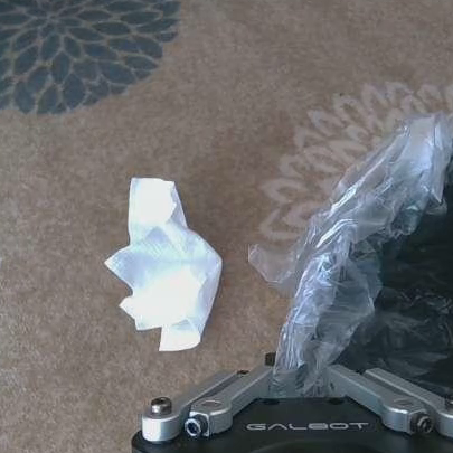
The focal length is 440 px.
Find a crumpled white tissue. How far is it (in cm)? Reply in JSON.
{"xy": [164, 264], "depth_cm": 44.6}
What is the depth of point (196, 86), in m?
0.616
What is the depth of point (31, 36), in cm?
64.0
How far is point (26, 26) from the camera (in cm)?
64.8
